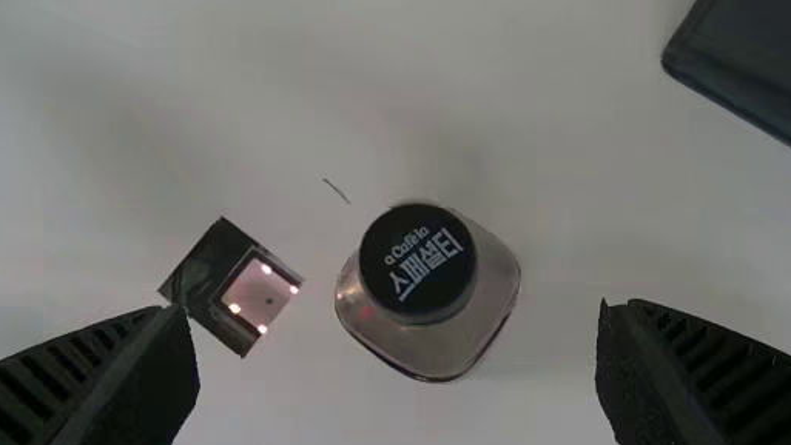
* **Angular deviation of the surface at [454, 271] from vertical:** 83 degrees
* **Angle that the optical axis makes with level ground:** 72 degrees
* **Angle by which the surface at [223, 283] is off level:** 0 degrees
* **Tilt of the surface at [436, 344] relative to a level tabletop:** 51 degrees
